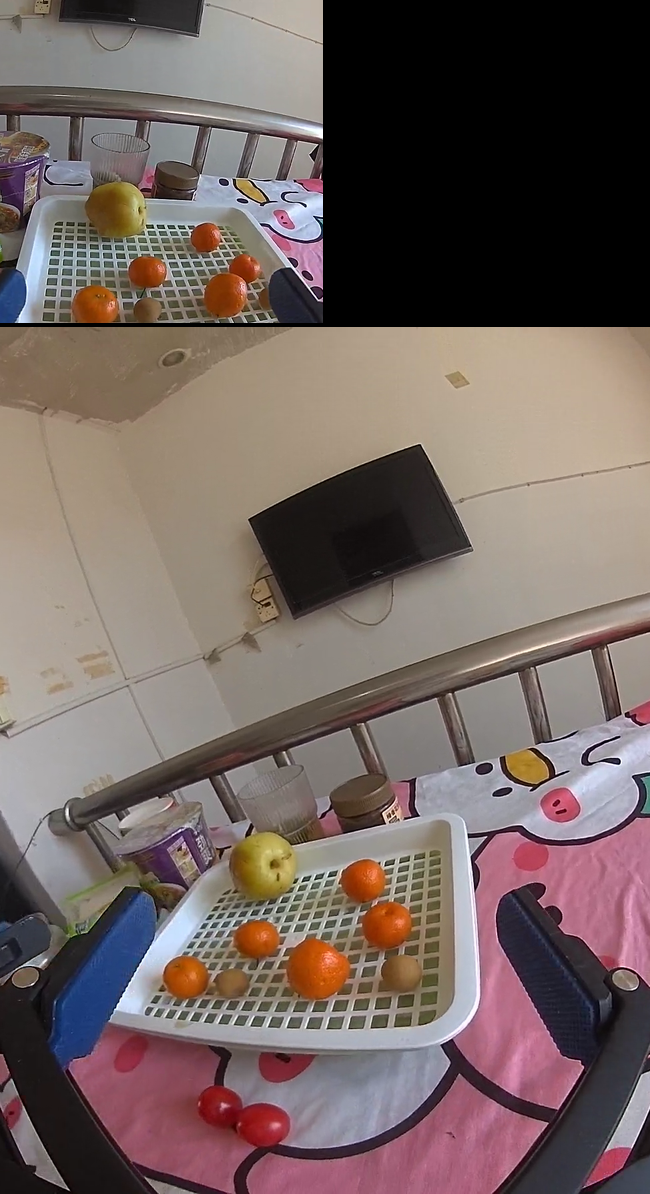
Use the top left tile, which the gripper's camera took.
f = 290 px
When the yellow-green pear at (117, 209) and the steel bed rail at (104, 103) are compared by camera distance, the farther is the steel bed rail.
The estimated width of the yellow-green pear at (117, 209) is 7.5 cm.
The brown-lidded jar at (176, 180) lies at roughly 43.6 cm from the camera.
